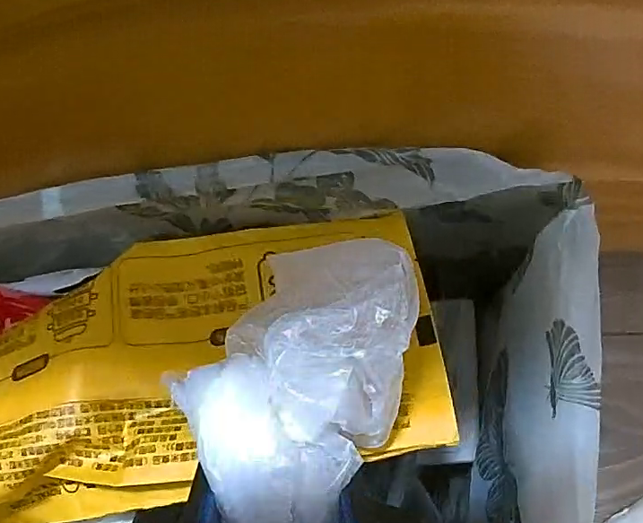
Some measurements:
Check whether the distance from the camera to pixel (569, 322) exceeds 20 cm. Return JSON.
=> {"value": false}
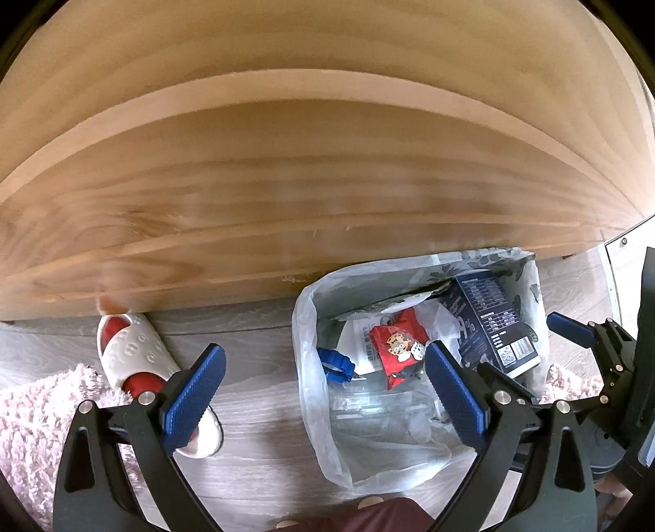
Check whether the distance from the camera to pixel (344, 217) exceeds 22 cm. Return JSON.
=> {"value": false}
